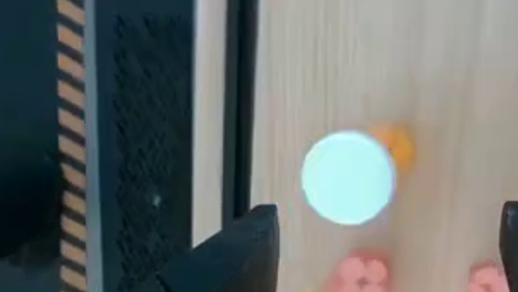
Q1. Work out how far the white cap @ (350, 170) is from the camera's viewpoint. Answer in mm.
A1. 160 millimeters

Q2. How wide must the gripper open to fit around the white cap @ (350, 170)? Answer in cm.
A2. 2.7 centimeters

